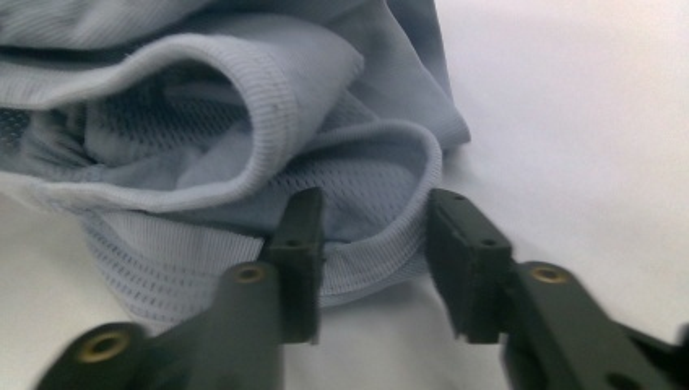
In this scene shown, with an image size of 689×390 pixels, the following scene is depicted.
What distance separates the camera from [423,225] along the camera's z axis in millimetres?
94

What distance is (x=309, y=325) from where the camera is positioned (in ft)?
0.24

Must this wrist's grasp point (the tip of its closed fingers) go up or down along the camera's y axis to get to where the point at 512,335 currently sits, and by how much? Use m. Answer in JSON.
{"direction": "down", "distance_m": 0.020}

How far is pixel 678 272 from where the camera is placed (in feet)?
0.38

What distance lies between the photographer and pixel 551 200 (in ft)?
0.45

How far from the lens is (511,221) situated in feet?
0.44

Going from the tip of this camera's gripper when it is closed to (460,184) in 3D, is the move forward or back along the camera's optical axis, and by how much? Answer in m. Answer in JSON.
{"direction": "forward", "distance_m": 0.037}

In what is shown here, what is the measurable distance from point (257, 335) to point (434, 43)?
6.44 inches

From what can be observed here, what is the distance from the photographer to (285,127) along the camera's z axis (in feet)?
0.25

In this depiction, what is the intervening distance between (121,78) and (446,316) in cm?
11.1

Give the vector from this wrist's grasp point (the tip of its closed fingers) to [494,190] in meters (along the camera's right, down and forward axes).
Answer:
(0.053, -0.008, 0.032)

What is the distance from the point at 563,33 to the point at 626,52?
36 mm

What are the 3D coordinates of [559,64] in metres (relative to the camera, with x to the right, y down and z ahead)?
(0.119, -0.072, 0.194)

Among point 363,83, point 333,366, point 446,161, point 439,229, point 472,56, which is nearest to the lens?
point 439,229

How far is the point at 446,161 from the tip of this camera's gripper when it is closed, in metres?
0.06

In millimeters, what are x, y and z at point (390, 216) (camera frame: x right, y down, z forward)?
(13, 6, 99)

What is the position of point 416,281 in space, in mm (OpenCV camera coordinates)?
(24, 29, 118)

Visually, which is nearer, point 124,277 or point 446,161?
point 124,277

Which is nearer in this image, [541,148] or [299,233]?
[299,233]

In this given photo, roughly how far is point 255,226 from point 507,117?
137 mm

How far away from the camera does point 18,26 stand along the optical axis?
82 millimetres

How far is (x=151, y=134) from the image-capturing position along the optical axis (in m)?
0.10

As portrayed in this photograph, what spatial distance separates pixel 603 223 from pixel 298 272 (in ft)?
0.39

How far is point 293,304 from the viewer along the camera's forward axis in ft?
0.24

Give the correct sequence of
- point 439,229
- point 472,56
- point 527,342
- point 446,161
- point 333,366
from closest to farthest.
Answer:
point 527,342 → point 439,229 → point 333,366 → point 446,161 → point 472,56

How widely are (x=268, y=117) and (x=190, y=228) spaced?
0.134 ft

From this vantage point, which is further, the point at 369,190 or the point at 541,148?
the point at 541,148
